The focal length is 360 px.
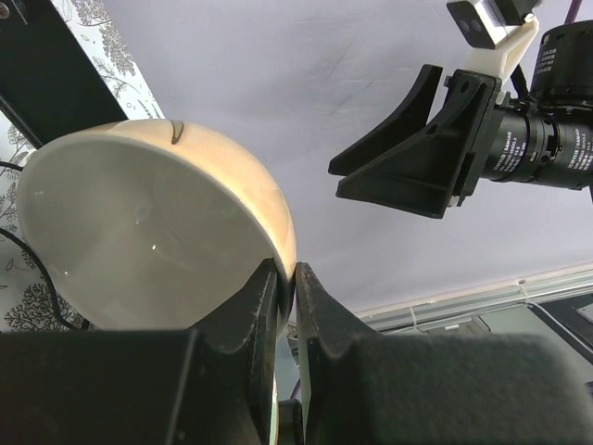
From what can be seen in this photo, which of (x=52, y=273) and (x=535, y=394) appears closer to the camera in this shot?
(x=535, y=394)

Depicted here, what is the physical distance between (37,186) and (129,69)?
0.252m

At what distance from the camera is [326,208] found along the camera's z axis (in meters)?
0.546

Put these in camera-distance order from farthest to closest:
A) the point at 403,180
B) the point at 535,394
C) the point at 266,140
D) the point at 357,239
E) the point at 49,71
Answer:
the point at 357,239 → the point at 266,140 → the point at 403,180 → the point at 49,71 → the point at 535,394

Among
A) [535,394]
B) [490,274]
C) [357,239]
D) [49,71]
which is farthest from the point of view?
[490,274]

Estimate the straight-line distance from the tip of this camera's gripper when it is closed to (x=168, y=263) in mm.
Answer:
69

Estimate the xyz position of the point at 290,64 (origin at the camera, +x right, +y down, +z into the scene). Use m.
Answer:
(0.001, -0.179, 0.401)

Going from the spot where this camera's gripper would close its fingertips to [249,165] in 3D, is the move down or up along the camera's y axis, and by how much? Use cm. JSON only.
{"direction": "up", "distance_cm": 4.1}

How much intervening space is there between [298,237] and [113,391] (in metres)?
0.557

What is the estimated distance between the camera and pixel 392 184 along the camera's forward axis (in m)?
0.275

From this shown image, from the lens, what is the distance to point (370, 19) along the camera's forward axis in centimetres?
37.4

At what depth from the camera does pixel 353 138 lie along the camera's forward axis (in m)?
0.468

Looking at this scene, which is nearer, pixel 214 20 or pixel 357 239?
pixel 214 20

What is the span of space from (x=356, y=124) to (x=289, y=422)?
344 mm

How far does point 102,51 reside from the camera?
0.299 metres

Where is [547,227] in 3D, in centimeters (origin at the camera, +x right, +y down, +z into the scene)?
(43.0, 0.3, 59.9)

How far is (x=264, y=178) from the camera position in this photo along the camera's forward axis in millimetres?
143

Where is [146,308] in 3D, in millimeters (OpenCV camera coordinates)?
(-70, 41, 179)

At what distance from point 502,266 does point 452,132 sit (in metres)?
0.517

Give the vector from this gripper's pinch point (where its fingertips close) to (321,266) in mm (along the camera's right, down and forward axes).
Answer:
(57, 53, 485)

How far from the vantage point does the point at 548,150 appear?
0.270 m

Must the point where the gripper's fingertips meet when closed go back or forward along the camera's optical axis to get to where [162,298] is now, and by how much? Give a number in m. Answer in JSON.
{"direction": "forward", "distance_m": 0.032}

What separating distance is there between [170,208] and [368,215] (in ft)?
1.407

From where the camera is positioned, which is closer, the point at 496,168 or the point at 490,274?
the point at 496,168

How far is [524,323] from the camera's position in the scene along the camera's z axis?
772mm

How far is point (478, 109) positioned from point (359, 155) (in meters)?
0.105

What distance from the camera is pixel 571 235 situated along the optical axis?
61.6 cm
